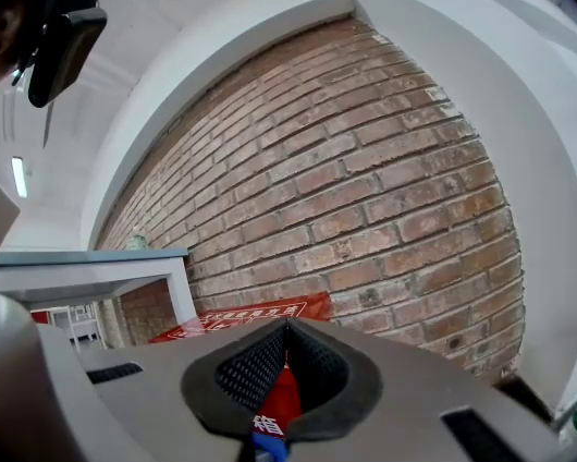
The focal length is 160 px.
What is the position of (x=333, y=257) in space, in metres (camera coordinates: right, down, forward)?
(0.101, 0.059, 0.357)

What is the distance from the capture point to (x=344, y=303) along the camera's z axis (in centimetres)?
34.0

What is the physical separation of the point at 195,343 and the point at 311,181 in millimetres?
381

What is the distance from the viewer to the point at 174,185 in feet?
2.01

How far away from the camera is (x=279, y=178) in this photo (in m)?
0.42

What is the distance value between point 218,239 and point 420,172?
56.4 cm

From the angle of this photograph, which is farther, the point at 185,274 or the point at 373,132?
the point at 185,274

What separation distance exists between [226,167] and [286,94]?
305 millimetres

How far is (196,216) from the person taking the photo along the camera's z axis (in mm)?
535

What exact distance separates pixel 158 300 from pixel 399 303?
0.91 metres

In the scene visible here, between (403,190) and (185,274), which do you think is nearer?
(403,190)

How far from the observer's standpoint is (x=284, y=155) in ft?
1.38

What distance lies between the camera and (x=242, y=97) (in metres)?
0.51

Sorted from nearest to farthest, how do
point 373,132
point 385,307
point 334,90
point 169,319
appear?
1. point 385,307
2. point 373,132
3. point 334,90
4. point 169,319

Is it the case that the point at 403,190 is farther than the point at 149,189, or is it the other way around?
the point at 149,189

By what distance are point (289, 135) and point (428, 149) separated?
1.154ft

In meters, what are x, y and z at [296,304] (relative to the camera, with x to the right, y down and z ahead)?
(0.015, 0.136, 0.287)

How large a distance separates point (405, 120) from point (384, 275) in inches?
14.55

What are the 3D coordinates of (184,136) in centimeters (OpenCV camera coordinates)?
(-47.9, -44.0, 62.5)

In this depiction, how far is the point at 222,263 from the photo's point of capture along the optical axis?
1.553ft

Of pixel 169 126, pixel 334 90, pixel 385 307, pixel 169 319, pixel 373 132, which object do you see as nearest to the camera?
pixel 385 307

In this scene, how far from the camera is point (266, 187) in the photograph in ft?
1.42

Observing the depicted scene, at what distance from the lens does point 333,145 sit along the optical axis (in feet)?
1.22
